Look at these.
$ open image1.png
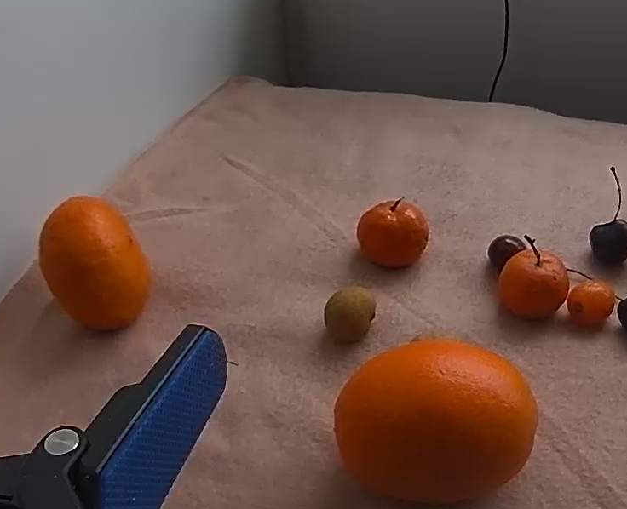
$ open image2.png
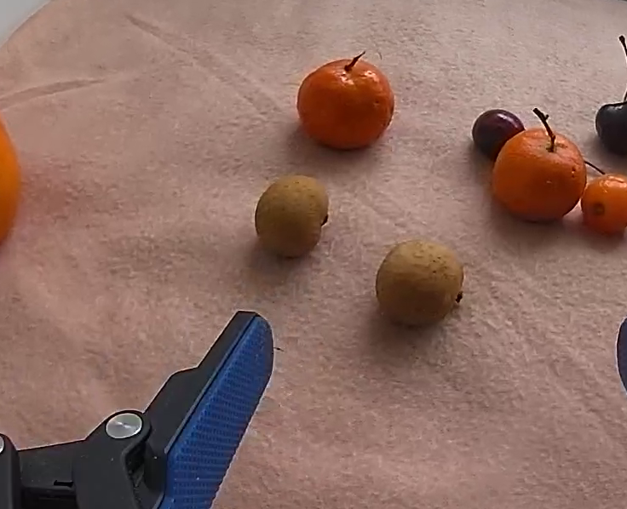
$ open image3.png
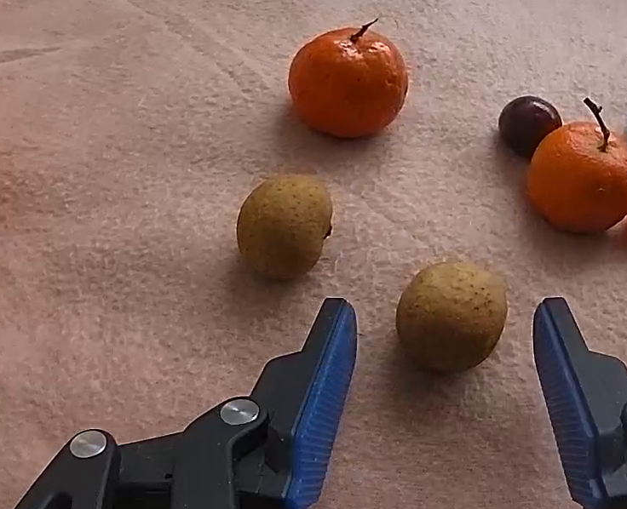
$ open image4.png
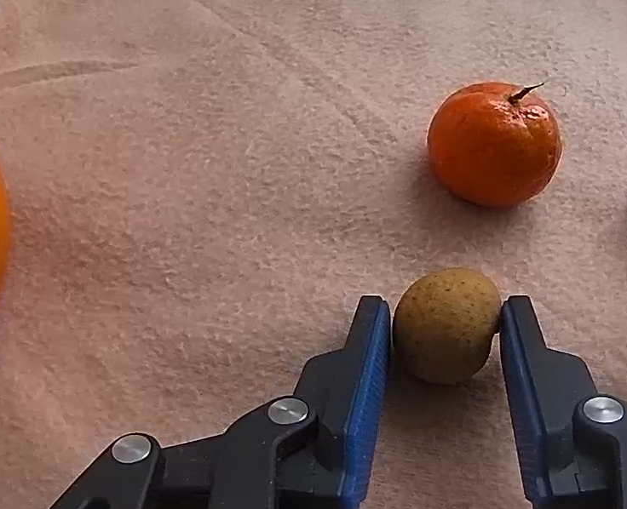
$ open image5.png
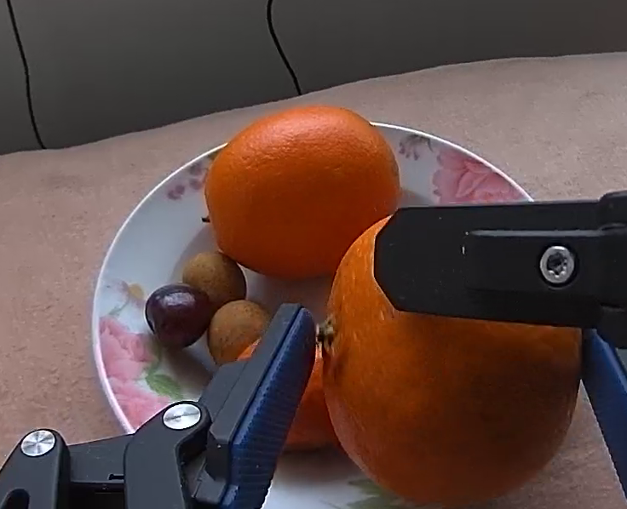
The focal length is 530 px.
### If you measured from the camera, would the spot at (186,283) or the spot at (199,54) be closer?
The spot at (186,283).

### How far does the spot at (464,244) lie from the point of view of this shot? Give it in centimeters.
7.6 centimetres.

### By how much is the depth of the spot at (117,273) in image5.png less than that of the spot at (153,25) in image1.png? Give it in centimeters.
19.1 centimetres.

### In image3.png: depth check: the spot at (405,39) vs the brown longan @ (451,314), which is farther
The spot at (405,39).

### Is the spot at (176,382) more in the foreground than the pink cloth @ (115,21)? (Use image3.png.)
Yes.

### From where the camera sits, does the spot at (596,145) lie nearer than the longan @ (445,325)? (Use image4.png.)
No.

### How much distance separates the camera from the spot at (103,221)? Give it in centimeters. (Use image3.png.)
15.3 centimetres.

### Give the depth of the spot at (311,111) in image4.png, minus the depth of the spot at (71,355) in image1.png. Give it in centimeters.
-9.8 centimetres.

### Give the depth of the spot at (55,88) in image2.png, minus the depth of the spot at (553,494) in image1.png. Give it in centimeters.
6.6 centimetres.

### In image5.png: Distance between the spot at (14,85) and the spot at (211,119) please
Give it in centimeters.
22.5 centimetres.

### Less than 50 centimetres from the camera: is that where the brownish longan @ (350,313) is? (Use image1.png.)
Yes.

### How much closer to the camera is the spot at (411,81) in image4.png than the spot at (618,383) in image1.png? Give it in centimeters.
3.0 centimetres.

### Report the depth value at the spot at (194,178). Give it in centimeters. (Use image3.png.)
16.4 centimetres.

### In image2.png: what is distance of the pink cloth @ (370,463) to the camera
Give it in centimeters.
14.2 centimetres.

